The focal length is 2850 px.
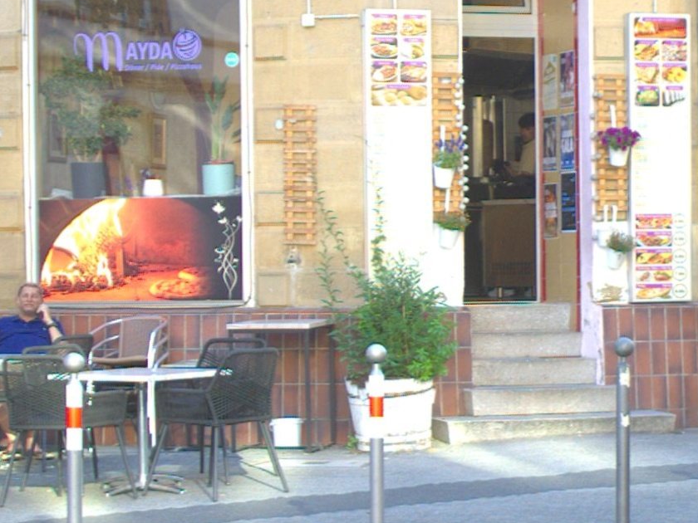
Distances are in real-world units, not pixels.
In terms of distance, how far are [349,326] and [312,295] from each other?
2.05ft

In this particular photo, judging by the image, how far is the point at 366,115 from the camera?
20332 mm

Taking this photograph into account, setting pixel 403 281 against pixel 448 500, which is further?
pixel 403 281

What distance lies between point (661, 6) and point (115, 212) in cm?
429

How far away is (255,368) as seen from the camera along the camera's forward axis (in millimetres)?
20436

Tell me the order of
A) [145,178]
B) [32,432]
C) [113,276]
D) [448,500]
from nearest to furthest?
[448,500]
[32,432]
[113,276]
[145,178]

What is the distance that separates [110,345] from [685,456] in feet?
12.9

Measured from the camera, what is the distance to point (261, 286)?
20686mm

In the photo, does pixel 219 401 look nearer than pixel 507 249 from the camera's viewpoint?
Yes

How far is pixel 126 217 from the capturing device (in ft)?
69.0

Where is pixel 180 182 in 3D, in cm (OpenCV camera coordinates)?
(-124, -58, 2103)

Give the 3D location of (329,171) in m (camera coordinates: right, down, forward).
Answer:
(-0.14, -0.64, 20.40)

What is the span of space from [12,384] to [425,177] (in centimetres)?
329

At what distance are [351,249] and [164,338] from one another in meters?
1.52

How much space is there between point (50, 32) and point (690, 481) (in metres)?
6.33

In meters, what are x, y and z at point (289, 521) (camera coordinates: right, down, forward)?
(-0.33, 1.45, 15.94)

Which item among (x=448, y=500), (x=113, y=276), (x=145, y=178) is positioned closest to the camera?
(x=448, y=500)

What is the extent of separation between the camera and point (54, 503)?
17.0 meters

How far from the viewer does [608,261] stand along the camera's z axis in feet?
68.6

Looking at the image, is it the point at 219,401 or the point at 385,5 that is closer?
the point at 219,401

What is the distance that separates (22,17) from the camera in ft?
69.5

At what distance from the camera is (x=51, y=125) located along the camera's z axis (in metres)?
21.2

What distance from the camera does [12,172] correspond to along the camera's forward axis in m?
21.3
